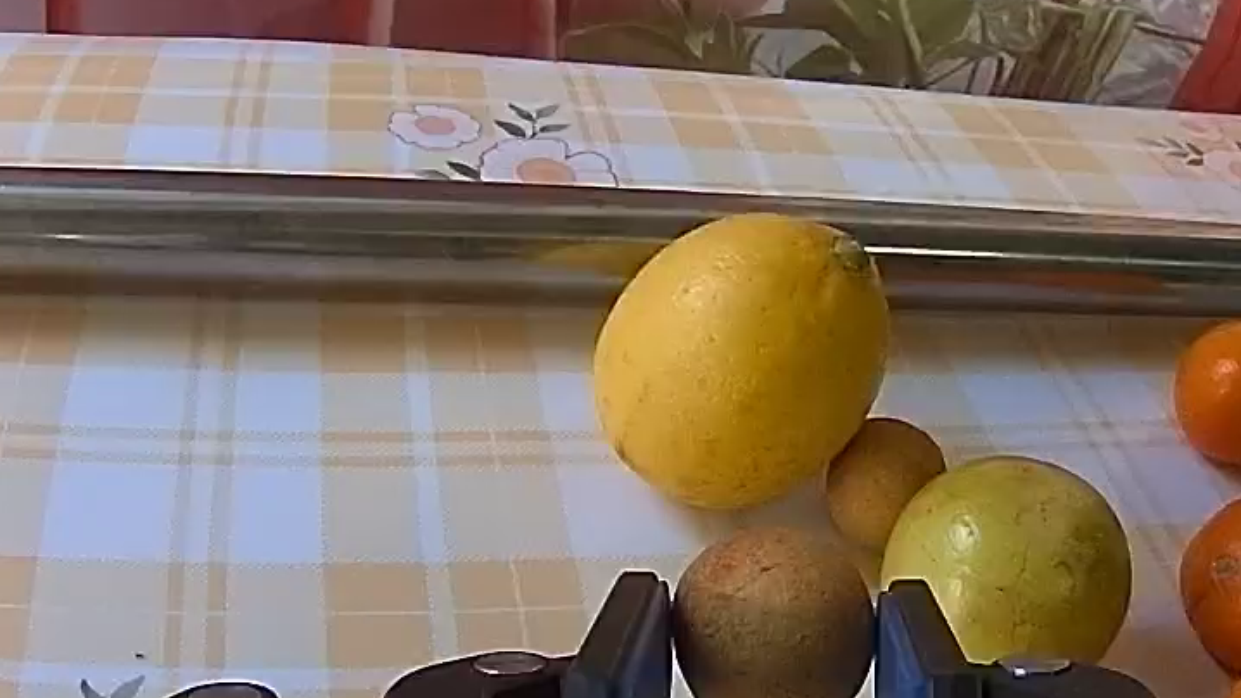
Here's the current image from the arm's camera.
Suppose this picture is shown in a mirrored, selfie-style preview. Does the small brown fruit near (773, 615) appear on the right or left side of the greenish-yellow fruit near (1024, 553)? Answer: right
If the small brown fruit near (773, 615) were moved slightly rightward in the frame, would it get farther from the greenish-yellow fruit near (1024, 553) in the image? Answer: no
